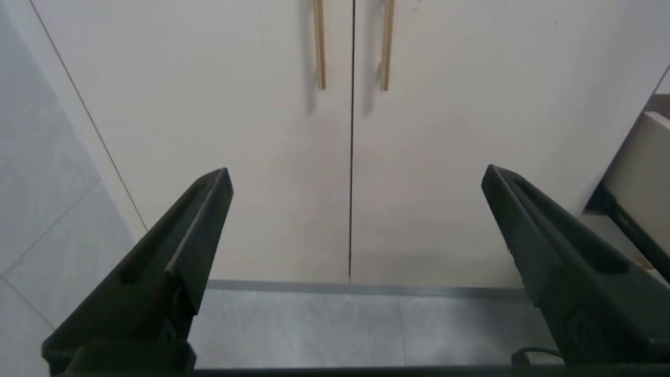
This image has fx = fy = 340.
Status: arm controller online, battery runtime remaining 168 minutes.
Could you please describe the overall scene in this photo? A pale cabinet with two closed doors and slim gold-toned handles fills most of the view. Two dark gripper fingers reach in from the lower left and right, and there are grey tile-like surfaces at the left and along the bottom.
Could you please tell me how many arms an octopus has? An octopus has eight arms.
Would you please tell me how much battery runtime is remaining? The remaining battery runtime is 168 minutes.
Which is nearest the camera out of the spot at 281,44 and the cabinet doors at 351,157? the spot at 281,44
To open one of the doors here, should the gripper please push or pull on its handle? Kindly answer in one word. Pull
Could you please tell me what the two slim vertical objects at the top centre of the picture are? They are the handles of the two doors.
